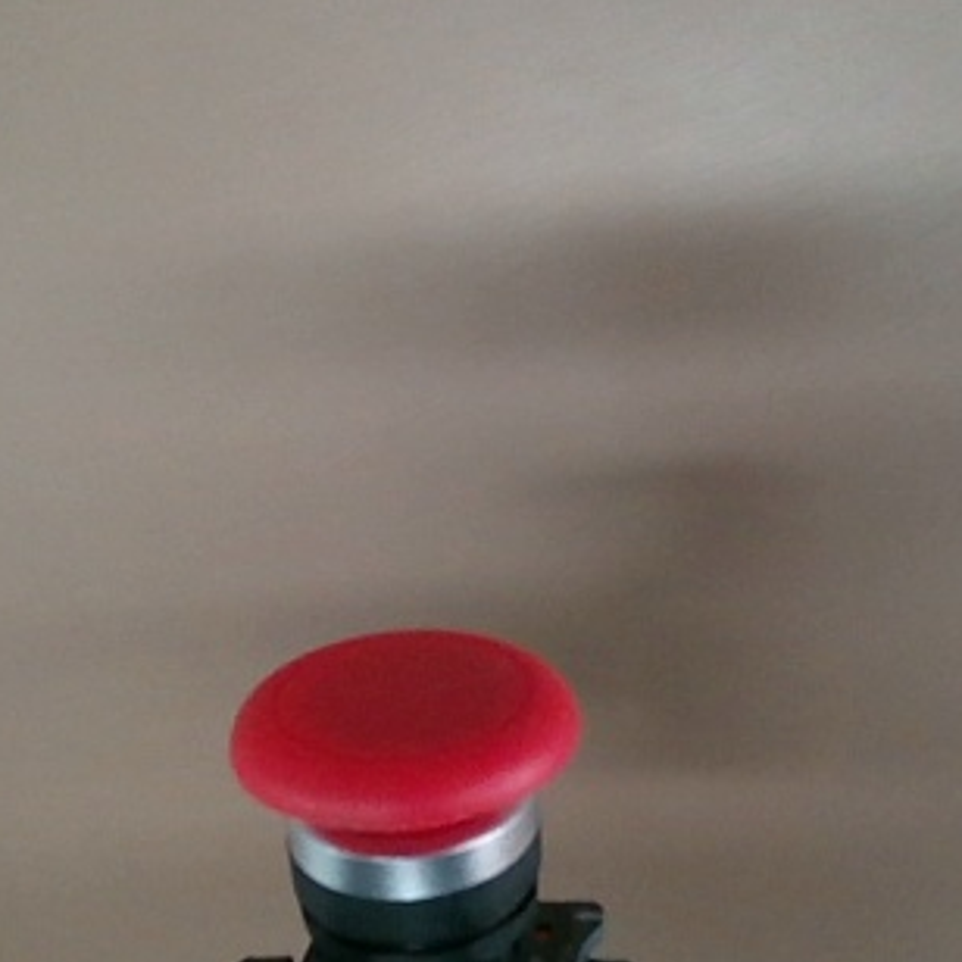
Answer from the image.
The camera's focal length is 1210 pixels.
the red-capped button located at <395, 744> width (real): 3.8 centimetres
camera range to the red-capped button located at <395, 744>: 12.9 centimetres
